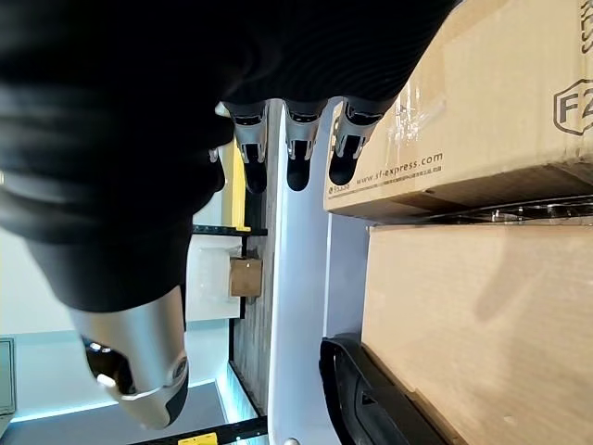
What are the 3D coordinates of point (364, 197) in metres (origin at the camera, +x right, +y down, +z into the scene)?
(0.089, -0.045, 0.315)

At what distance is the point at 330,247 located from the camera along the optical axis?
427 mm

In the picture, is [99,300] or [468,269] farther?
[468,269]

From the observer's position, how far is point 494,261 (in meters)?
0.222

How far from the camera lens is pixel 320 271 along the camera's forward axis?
1.394ft

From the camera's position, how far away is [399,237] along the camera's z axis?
32.1 cm

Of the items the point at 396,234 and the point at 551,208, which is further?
the point at 396,234

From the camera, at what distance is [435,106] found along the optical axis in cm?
23.6

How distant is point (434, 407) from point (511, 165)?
218mm

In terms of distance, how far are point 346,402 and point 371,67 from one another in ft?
1.326

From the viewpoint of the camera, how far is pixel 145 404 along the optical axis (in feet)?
0.333

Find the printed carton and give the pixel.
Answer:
(482, 111)

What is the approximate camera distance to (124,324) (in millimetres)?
79

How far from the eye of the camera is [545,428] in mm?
184

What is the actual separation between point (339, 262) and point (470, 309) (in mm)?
207

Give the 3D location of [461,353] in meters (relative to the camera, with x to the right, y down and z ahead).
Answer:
(0.149, 0.096, 0.244)

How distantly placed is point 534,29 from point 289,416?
0.466m

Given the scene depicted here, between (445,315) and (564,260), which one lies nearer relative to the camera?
(564,260)
